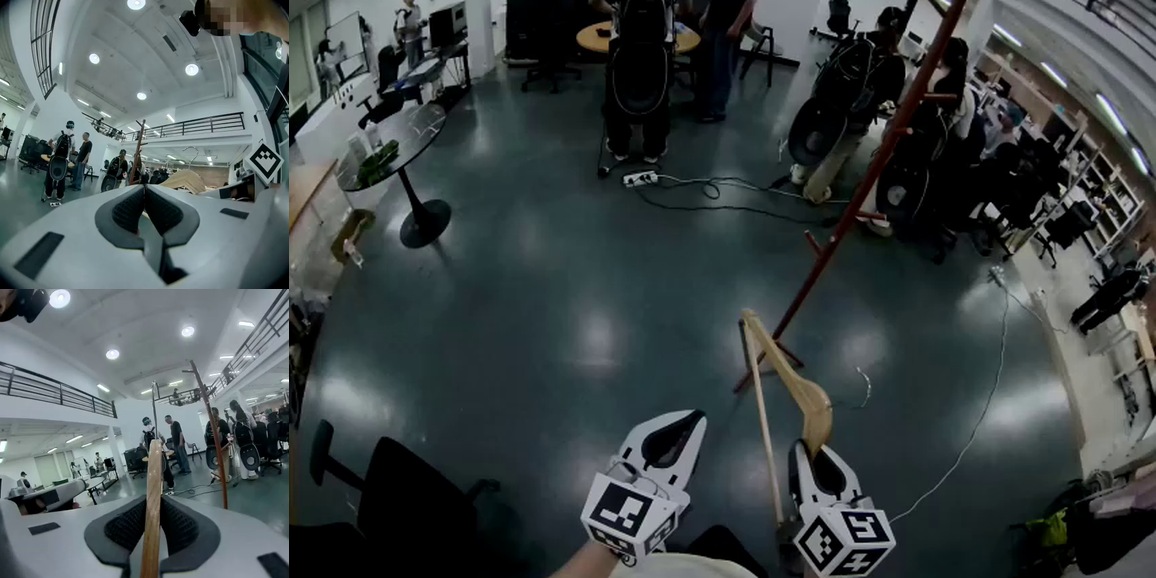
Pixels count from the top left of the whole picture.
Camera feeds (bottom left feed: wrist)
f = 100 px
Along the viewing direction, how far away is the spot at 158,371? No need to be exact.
6.6 m
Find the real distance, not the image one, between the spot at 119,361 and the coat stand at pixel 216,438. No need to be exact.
6.3 m
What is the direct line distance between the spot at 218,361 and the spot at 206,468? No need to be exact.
7.4 m
